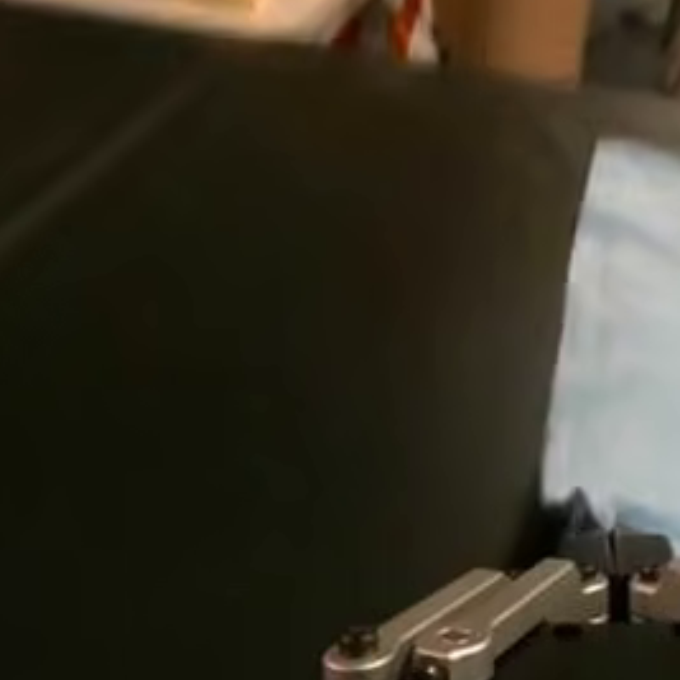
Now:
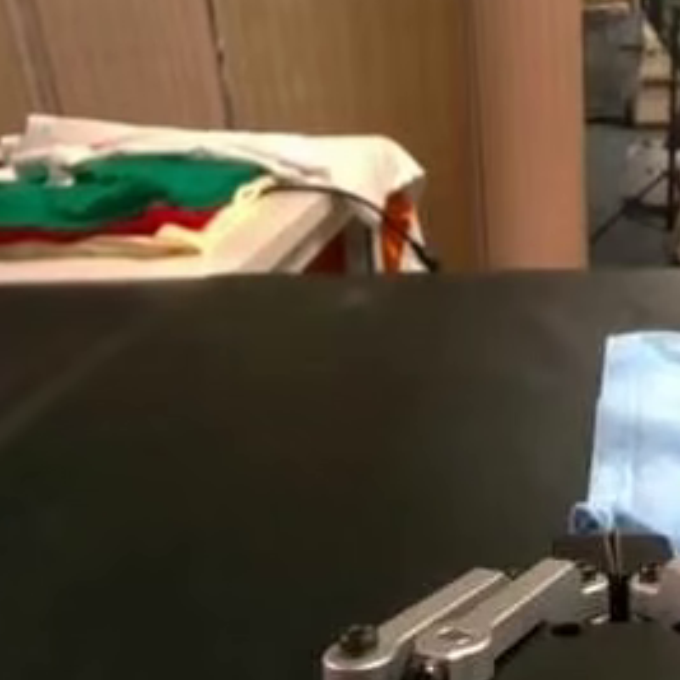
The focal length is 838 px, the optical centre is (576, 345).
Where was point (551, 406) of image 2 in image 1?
[546, 185]
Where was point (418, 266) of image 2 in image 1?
[430, 54]
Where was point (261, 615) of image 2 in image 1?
[347, 282]
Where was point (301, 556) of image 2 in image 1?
[370, 253]
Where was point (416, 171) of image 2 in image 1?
out of view
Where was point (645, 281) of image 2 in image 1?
[631, 102]
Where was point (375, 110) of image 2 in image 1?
out of view
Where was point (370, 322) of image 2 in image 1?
[407, 97]
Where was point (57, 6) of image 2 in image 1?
out of view
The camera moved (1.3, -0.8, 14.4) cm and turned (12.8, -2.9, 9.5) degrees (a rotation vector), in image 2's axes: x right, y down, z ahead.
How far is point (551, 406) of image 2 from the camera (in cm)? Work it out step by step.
Match in image 1: (546, 185)
Lens distortion: small
Corrected for the turn = (546, 185) rotated by (-12.8, 2.9, -9.5) degrees = (578, 377)
Parallax in y = 377 - 406 = -29 px
Pixels from centre = 377 - 345 = 32 px
Depth = (focal length × move down - pixels from centre × move ahead) / parallax = (838 × (-0.8) - 32 × 14.4) / (-29) = (-670.4 - 460.8) / (-29) = -1131.2 / (-29) = 39.0 cm
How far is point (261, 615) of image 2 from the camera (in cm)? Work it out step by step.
Match in image 1: (347, 282)
Lens distortion: small
Corrected for the turn = (347, 282) rotated by (-12.8, 2.9, -9.5) degrees = (398, 504)
Parallax in x = 398 - 261 = 137 px
Pixels from centre = 398 - 576 = -178 px
Depth = (focal length × move right - pixels from centre × move ahead) / parallax = (838 × 1.3 - (-178) × 14.4) / 137 = (1089.4 - (-2563.2)) / 137 = 3652.6 / 137 = 26.7 cm
